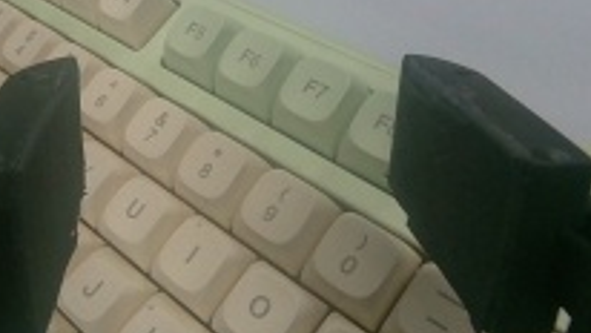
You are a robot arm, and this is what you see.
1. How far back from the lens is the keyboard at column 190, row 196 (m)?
Its depth is about 0.142 m.
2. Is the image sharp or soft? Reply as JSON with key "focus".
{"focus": "soft"}
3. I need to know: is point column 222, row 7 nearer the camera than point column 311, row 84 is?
no
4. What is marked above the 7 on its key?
An ampersand (&) is marked above the 7.
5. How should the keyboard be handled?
Gently, without pressing the keys
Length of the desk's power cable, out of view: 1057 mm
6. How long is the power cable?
The power cable is 1057 mm long.
